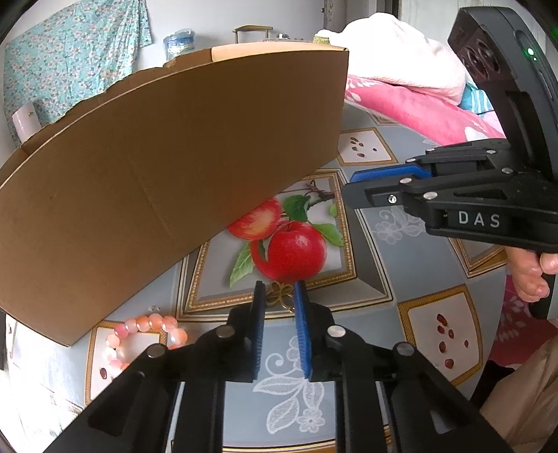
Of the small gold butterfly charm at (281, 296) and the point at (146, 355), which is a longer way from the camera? The small gold butterfly charm at (281, 296) sits farther back.
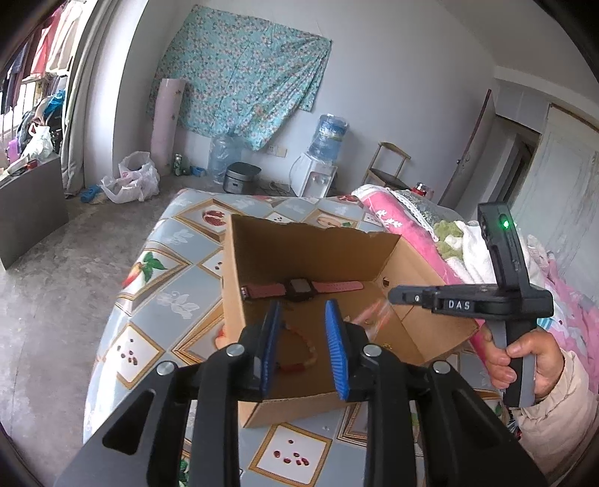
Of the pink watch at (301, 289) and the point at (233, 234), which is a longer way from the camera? The pink watch at (301, 289) sits farther back.
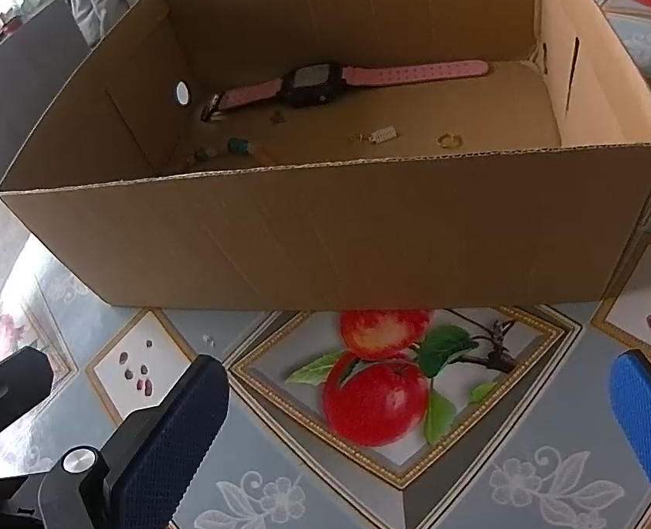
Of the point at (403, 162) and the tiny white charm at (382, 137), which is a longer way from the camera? The tiny white charm at (382, 137) sits farther back.
